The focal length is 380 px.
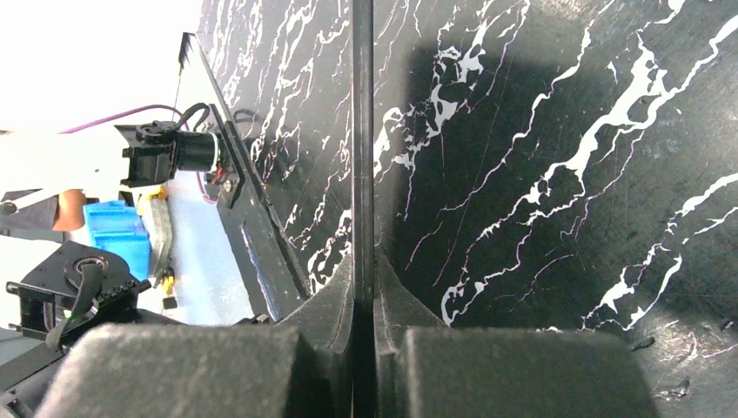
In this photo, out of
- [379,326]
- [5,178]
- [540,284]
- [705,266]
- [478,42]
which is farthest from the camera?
[5,178]

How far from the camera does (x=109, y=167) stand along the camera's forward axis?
47.7cm

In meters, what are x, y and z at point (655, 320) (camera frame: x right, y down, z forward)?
(0.133, 0.050, 0.174)

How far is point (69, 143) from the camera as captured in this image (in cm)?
44.6

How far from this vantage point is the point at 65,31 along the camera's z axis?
25.65 inches

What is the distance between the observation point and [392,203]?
309mm

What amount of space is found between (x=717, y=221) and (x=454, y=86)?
0.532 ft

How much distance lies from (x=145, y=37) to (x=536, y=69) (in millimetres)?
769

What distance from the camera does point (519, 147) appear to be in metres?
0.223

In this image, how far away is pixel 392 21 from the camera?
0.995 feet

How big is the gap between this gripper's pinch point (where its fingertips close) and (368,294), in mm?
49

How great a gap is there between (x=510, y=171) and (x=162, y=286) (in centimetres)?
92.7

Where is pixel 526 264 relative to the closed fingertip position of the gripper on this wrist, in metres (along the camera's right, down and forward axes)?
(0.100, 0.013, 0.072)

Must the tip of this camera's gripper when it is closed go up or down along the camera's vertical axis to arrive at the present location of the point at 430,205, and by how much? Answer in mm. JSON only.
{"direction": "up", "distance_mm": 23}

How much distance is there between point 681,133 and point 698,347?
0.094m

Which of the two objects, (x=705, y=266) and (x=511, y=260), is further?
(x=511, y=260)

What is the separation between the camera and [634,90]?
0.178 metres

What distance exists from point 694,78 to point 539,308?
0.437 feet

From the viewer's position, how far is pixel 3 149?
399 mm

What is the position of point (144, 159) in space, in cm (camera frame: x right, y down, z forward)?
(-30.6, -7.2, 50.7)

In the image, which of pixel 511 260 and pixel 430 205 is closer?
pixel 511 260

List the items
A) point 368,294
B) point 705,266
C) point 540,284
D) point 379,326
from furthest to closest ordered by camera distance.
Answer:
point 540,284 > point 705,266 > point 368,294 > point 379,326

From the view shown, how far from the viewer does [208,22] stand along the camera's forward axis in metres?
0.661

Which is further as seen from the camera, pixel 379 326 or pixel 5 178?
pixel 5 178

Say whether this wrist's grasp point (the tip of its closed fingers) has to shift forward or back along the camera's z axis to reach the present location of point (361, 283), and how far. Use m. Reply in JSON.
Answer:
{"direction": "back", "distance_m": 0.047}

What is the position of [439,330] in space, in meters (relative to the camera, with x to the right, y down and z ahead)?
(0.006, 0.011, 0.035)

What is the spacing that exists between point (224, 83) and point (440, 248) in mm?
496
